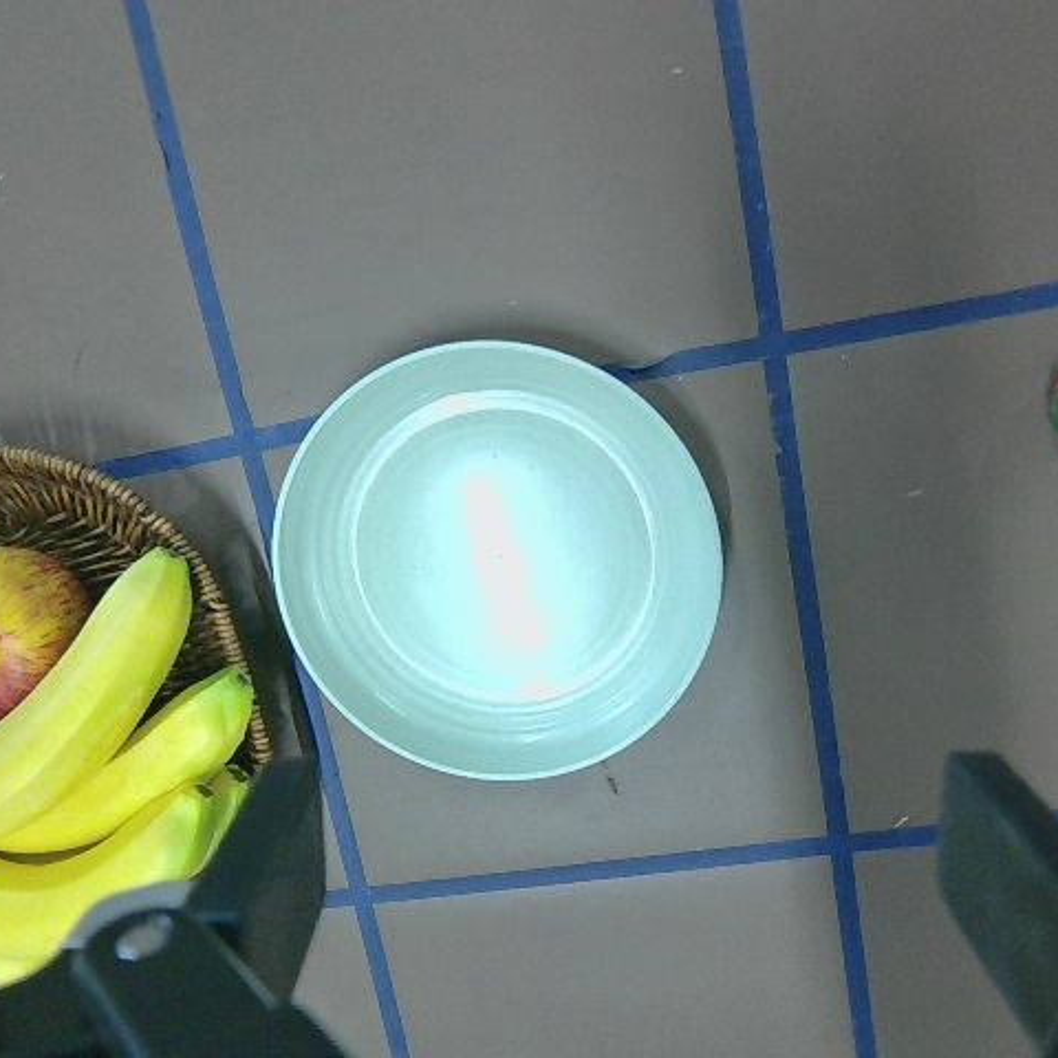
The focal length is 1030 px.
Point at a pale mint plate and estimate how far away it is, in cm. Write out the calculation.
Pixel: (501, 560)
Edge pixels: (276, 524), (720, 598)
Size in the image = sqrt((720 - 276)^2 + (598 - 524)^2) = 450 px
True size ≈ 19.6 cm
Distance = focal length * true size / size in the image = 1030 * 19.6 / 450 = 44.9 cm
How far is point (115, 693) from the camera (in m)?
0.421
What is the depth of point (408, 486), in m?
0.457
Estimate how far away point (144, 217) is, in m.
0.447
